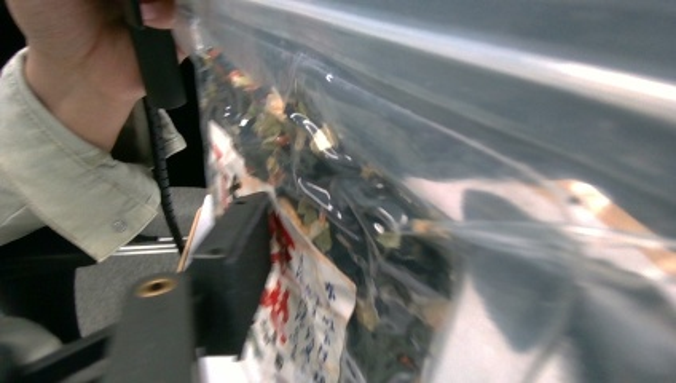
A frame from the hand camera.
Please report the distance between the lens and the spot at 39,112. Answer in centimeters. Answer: 22.9 centimeters
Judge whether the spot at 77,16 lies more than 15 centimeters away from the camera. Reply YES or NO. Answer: YES
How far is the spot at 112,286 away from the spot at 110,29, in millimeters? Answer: 1235 millimeters
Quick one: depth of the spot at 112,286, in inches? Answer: 46.4 inches
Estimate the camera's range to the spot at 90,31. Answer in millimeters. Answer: 200 millimeters
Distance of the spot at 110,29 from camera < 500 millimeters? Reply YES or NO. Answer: YES
